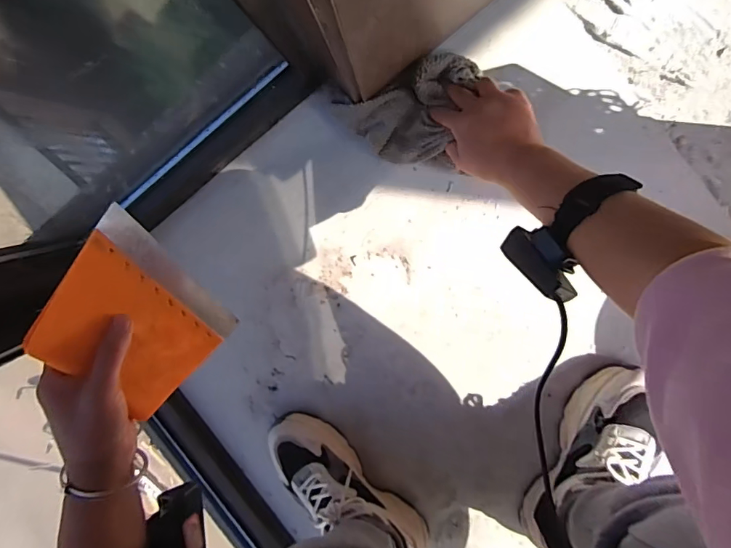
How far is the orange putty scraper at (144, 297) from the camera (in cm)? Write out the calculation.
Endpoints: (124, 208), (27, 355)
Real span ≈ 15.3 cm
Apparent span = sqrt((124 - 27)^2 + (355 - 208)^2) = 176 px
Focal length ≈ 440 px
Depth = focal length * real span / apparent span = 440 * 15.3 / 176 = 38.2 cm
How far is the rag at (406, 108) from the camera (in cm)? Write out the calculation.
Endpoints: (332, 109), (482, 75)
Real span ≈ 18.6 cm
Apparent span = sqrt((482 - 332)^2 + (109 - 75)^2) = 154 px
Depth = focal length * real span / apparent span = 440 * 18.6 / 154 = 53.1 cm
